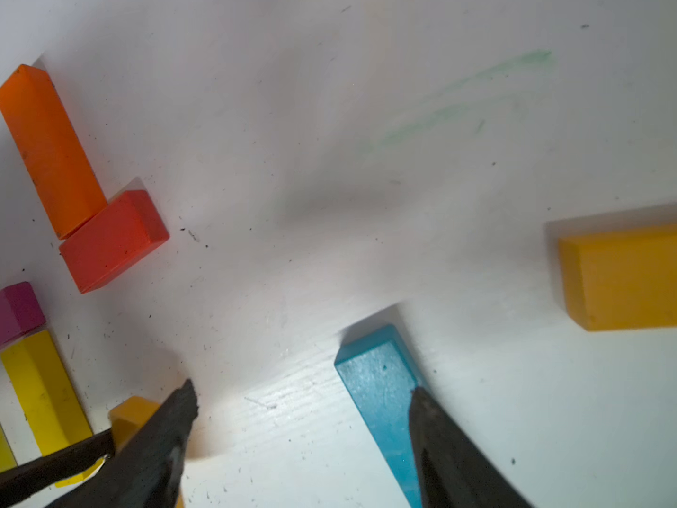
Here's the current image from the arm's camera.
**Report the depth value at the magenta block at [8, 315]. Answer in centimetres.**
20.2 centimetres

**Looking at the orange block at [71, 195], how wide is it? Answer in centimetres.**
3.2 centimetres

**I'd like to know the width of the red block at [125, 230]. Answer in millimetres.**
32 millimetres

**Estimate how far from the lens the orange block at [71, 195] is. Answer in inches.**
6.9 inches

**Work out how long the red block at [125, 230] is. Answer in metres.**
0.061 metres

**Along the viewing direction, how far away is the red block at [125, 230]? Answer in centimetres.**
16.6 centimetres

